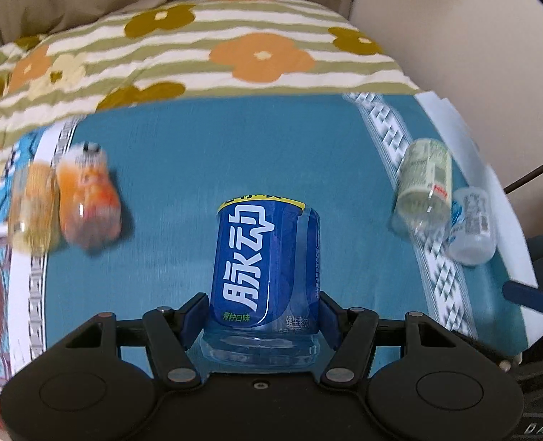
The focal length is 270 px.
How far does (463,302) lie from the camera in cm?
24.3

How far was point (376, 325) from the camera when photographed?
87mm

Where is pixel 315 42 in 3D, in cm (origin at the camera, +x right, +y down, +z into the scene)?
(14.7, -58.4, 72.8)

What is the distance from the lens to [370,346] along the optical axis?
0.072 meters

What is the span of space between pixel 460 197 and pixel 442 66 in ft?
2.493

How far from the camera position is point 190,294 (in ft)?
0.701

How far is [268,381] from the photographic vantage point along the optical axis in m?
0.058

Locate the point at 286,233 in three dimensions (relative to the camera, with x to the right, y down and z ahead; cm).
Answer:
(0.7, 0.6, 12.8)

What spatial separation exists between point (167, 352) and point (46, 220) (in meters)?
0.215

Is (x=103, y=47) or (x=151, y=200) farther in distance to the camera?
(x=103, y=47)

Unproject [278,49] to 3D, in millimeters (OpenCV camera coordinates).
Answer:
(26, -512, 680)

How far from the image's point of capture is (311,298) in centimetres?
12.4

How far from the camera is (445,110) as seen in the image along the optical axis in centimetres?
35.0

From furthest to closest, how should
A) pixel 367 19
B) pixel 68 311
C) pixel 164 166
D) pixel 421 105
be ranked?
pixel 367 19 > pixel 421 105 > pixel 164 166 > pixel 68 311

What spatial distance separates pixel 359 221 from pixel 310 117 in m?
0.147

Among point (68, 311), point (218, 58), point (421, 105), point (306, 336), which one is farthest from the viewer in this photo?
point (218, 58)

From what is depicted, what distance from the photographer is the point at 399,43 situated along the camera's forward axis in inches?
32.37

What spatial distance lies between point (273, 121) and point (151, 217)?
179 mm

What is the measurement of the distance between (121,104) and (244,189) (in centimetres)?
50.3

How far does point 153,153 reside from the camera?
0.267 metres

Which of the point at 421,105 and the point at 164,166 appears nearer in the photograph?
the point at 164,166

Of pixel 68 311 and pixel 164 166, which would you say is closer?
pixel 68 311

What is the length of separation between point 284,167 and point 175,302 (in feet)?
0.563
